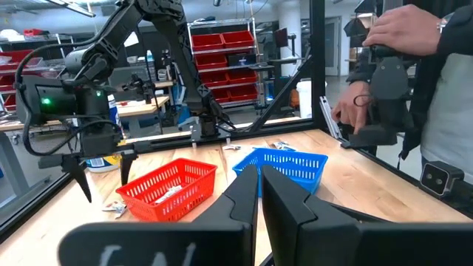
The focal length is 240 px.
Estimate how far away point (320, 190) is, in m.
0.45
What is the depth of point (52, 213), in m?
0.47
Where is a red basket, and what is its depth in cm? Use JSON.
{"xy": [191, 174], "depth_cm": 50.3}
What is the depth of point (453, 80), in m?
0.39
